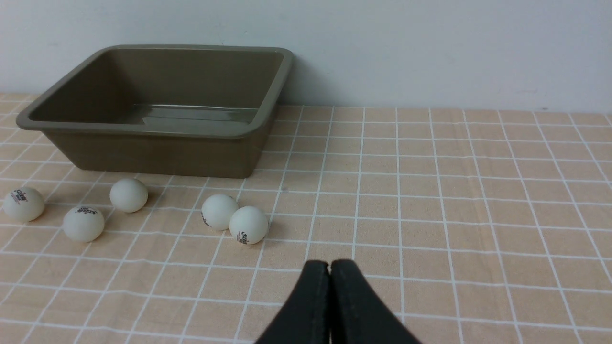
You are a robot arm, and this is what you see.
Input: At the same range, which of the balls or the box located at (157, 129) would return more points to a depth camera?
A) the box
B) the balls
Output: A)
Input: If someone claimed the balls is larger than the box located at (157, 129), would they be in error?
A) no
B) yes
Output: B)
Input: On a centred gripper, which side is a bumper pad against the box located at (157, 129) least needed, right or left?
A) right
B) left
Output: A)
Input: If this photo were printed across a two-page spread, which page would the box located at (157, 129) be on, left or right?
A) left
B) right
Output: A)
